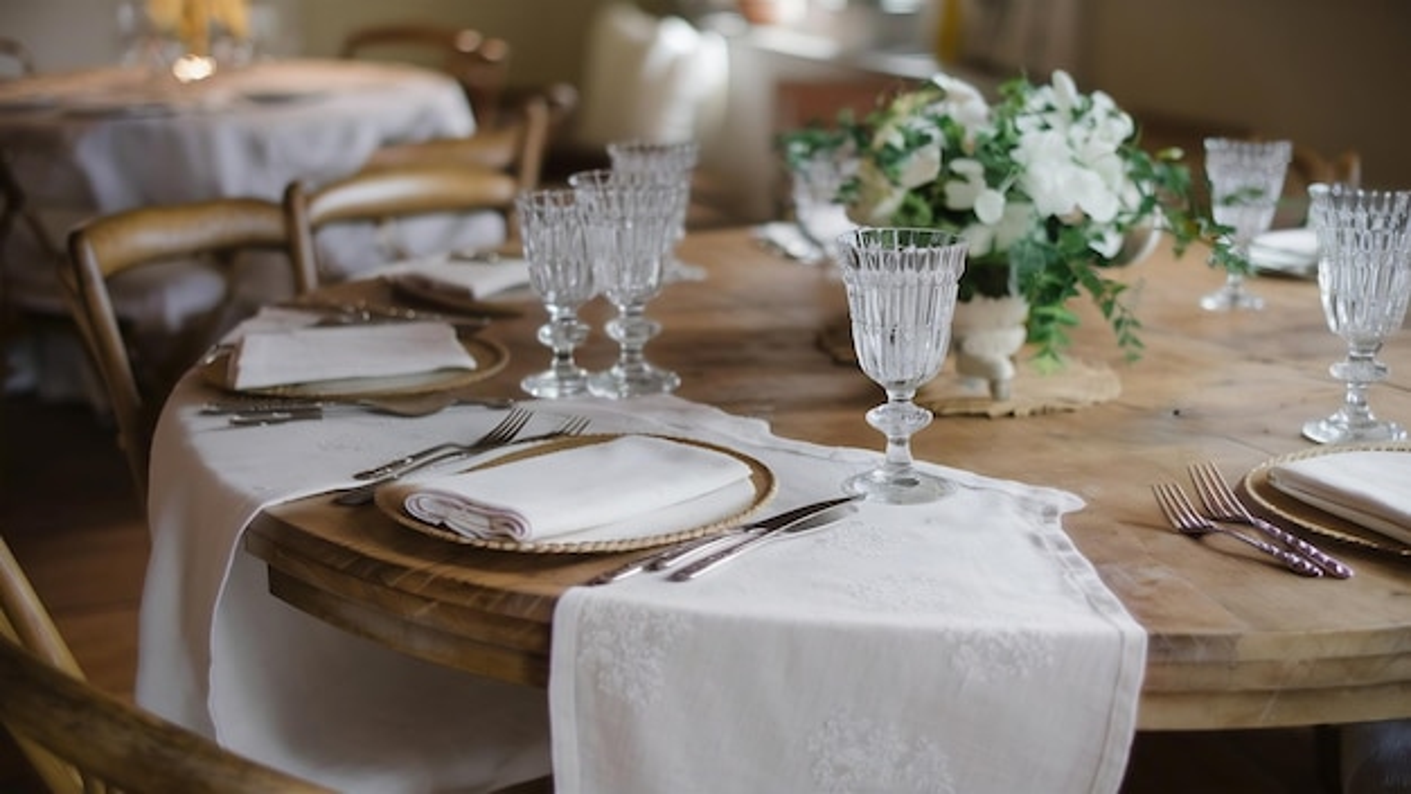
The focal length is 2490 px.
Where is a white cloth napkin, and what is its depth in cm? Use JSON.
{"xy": [589, 490], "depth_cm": 163.5}
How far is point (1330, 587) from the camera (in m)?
1.529
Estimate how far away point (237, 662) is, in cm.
176.2
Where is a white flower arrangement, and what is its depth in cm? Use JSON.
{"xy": [1022, 190], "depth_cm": 188.6}
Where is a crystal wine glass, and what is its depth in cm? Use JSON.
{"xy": [900, 341], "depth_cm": 168.0}
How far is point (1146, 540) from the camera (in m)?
1.607
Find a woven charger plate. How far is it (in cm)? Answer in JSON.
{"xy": [587, 547], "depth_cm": 157.1}
